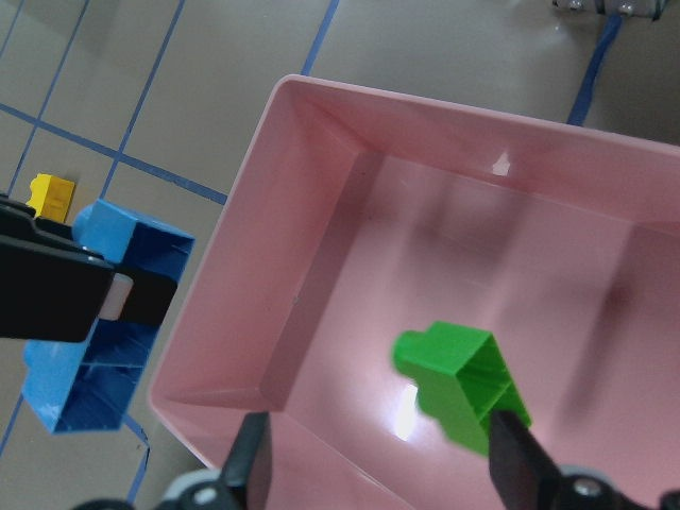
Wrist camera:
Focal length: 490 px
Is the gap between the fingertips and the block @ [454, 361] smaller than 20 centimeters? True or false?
True.
